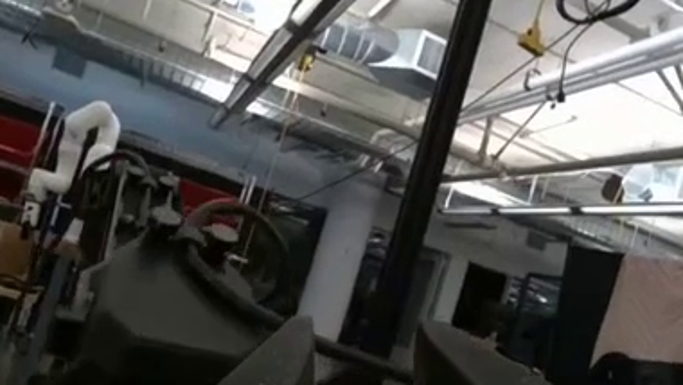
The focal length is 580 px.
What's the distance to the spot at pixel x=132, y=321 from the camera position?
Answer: ~0.6 feet.
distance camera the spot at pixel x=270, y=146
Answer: ~18.0 feet.
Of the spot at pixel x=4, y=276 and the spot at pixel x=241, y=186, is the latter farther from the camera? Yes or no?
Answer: Yes.
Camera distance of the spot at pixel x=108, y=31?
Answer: ~15.3 feet.
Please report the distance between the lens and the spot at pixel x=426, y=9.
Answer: ~12.7 feet.
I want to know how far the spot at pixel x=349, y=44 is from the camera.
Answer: ~12.7 feet.
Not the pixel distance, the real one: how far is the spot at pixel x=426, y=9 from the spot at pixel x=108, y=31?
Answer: ~8.3 feet.
